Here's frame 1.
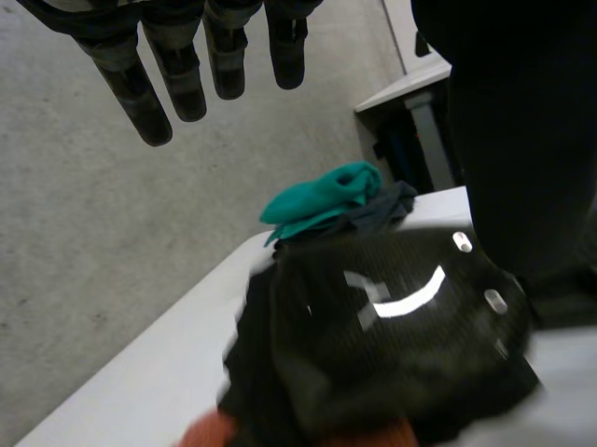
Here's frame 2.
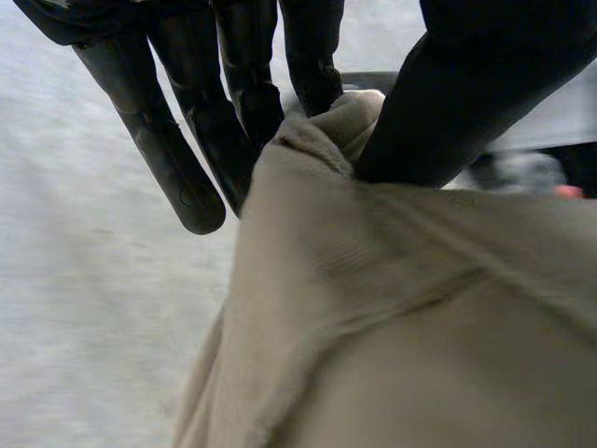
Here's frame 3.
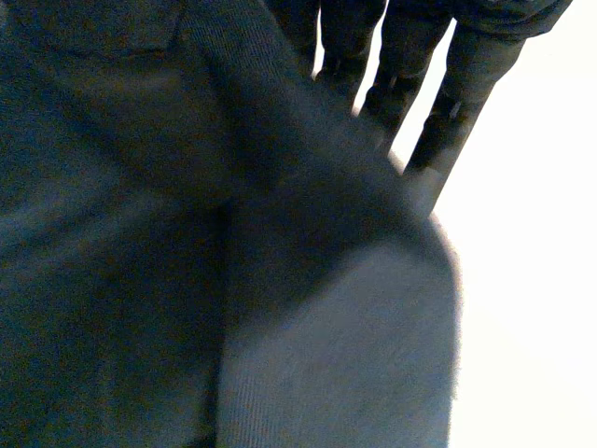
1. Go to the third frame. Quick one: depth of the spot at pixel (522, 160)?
0.48 m.
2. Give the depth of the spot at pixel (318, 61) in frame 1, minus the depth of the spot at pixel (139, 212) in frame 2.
0.83 m.
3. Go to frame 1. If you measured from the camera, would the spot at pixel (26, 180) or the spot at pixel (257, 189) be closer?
The spot at pixel (26, 180).
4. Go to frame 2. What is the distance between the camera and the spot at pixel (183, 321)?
0.66 m.
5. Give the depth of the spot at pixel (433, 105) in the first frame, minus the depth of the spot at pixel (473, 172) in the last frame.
1.12 m.
